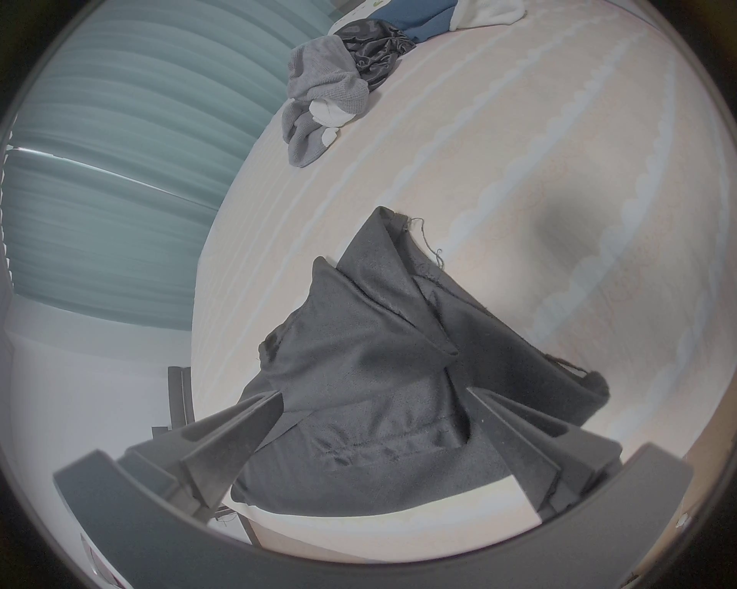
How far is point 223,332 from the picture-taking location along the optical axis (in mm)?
405

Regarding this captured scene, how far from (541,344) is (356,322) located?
0.119 meters

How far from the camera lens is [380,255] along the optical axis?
0.136 m

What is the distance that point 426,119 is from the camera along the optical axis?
0.157 metres

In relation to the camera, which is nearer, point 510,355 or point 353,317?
point 510,355

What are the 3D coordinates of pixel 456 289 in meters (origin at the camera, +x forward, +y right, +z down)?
(0.120, 0.056, -0.004)

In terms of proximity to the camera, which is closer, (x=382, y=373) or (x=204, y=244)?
(x=382, y=373)

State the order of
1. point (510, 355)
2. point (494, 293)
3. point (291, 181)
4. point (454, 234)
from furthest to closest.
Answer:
point (291, 181) → point (454, 234) → point (494, 293) → point (510, 355)

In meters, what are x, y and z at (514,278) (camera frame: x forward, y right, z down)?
(0.100, 0.085, -0.010)

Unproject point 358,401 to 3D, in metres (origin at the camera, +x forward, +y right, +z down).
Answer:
(0.132, -0.007, 0.076)

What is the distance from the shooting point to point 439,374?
0.347 ft

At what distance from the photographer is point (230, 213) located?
0.650 meters

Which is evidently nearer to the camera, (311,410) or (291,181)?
(311,410)

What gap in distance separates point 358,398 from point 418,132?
24.2 centimetres

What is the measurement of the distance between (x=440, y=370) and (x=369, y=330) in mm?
54

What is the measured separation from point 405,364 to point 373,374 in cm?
2.4

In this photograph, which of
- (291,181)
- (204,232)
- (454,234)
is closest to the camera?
(454,234)

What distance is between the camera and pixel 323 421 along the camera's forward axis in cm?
15.2

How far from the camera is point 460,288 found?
119 millimetres

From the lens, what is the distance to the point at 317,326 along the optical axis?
176 mm

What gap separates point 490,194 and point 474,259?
0.048 metres

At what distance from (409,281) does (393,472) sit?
13.2cm

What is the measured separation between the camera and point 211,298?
0.566 meters
